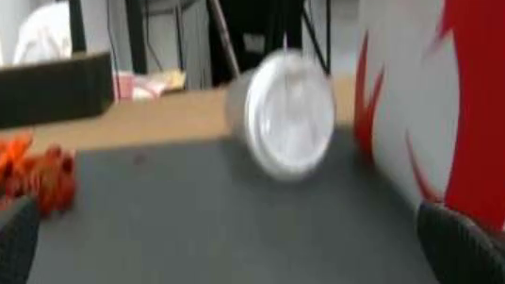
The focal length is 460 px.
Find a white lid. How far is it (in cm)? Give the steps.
Pixel: (291, 96)
Opposite edges: (246, 115), (334, 115)
Apparent size = 334 - 246 = 88 px
Physical size ≈ 8.5 cm
Distance from the camera = focal length * physical size / apparent size = 460 * 8.5 / 88 = 44.4 cm
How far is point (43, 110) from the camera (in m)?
0.760
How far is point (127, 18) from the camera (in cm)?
143.1
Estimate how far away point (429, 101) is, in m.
0.287
